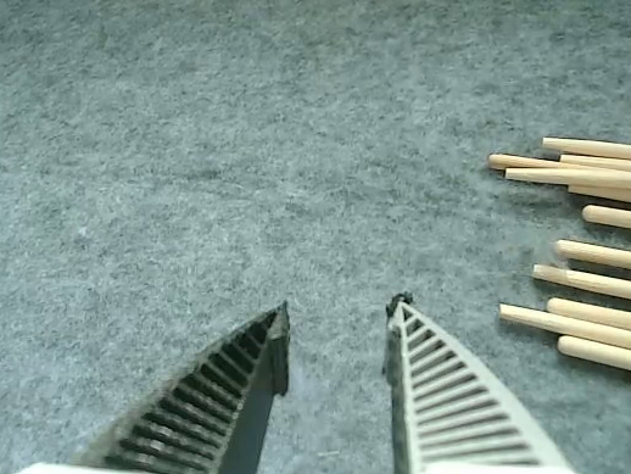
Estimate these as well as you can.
From the lens, the point at 241,144 is about 23.5 cm away.
From the lens, the point at 222,296 is about 20.0 cm away.
From the lens, the point at 230,174 is about 22.7 cm away.
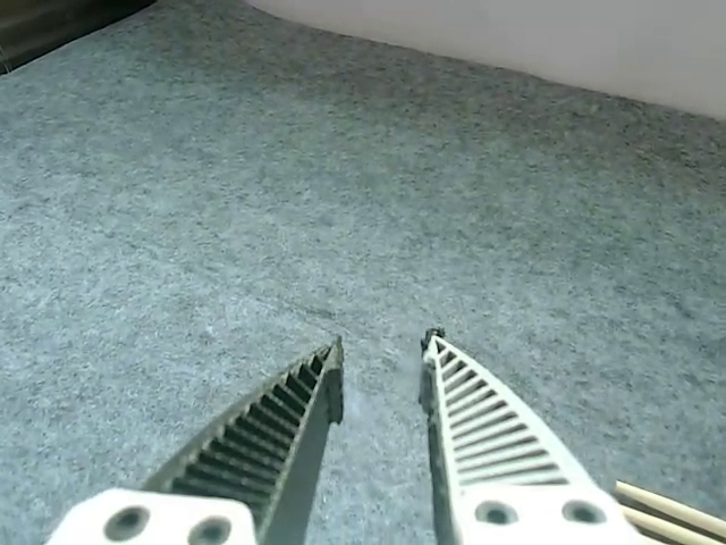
From the lens, the point at 508,191 is about 32.8 cm away.
From the lens, the point at 472,260 is about 28.6 cm away.
From the lens, the point at 488,294 is about 26.9 cm away.
